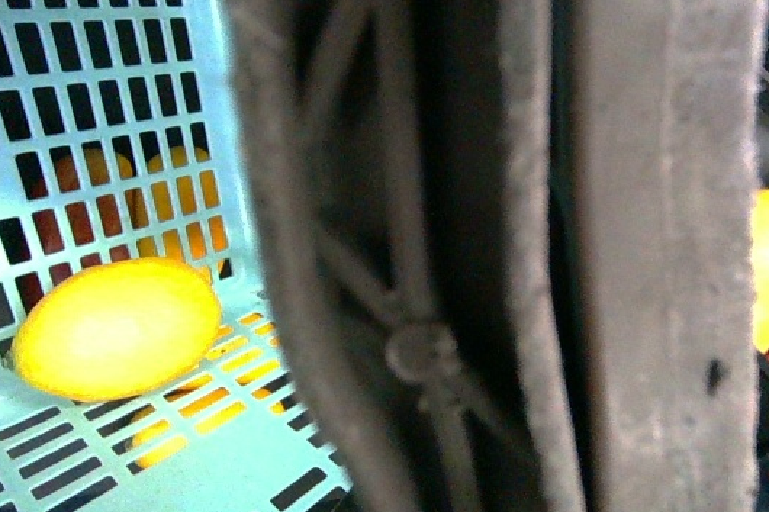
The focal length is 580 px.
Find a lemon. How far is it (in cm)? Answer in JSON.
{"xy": [115, 328], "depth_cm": 24.5}
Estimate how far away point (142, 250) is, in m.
0.296
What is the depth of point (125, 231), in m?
0.286
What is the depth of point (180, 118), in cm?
30.2
